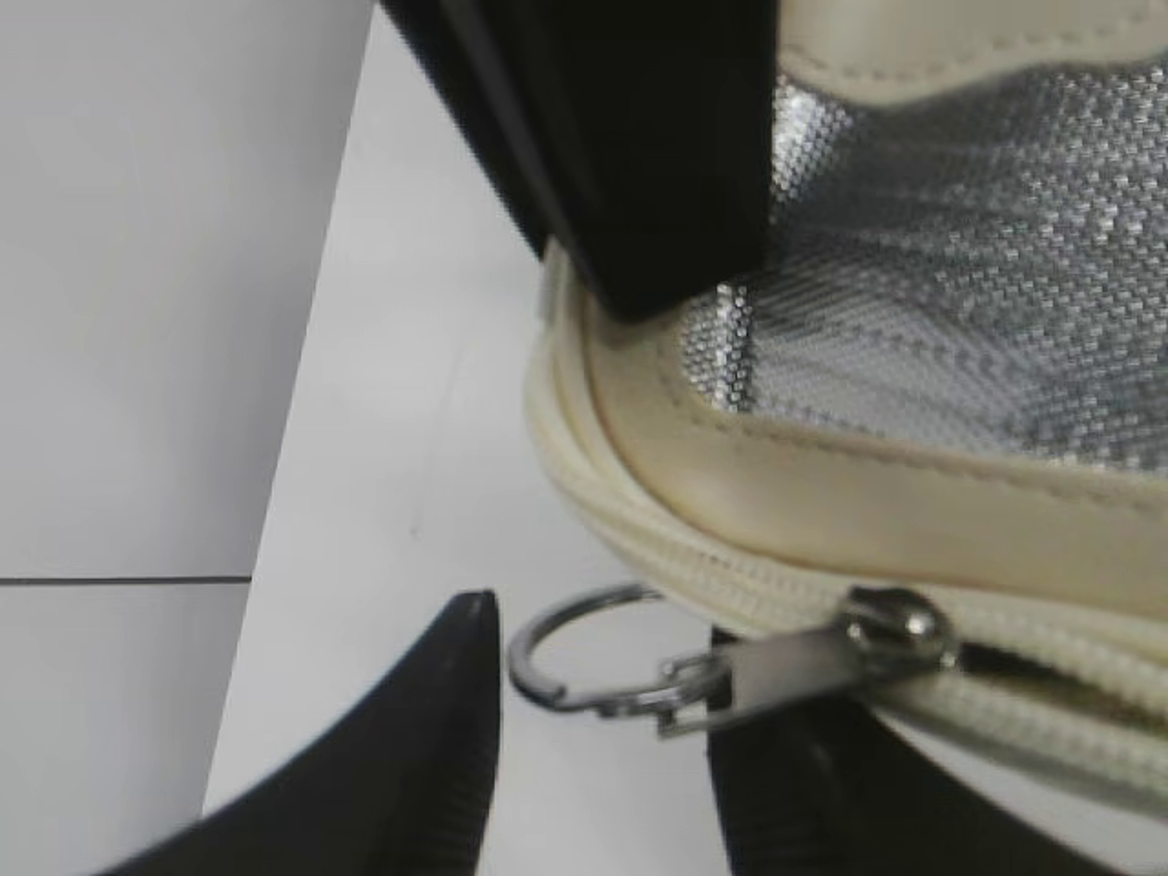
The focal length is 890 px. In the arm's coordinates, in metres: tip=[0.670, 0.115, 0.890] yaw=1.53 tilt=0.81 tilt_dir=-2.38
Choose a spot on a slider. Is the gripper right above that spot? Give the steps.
Slider: at (895, 630)
Where the gripper would land: (907, 622)
Offset right in the image ~ 0.042 m
Offset up in the image ~ 0.009 m
Image right, in the arm's axes = (cos(yaw), sin(yaw)) = (cos(1.53), sin(1.53)) = (0.041, 0.999)
Image up, in the arm's axes = (-sin(yaw), cos(yaw)) = (-0.999, 0.041)
Move = offset right * image right + offset up * image up = 0.042 * (0.041, 0.999) + 0.009 * (-0.999, 0.041) = (-0.007, 0.042) m
Target = tip + move = (0.670, 0.115) + (-0.007, 0.042) = (0.663, 0.157) m
Length of the move = sqrt((-0.007)**2 + 0.042**2) = 0.043 m
Lined up (within 0.02 m)? 0.043 >= 0.02, so no
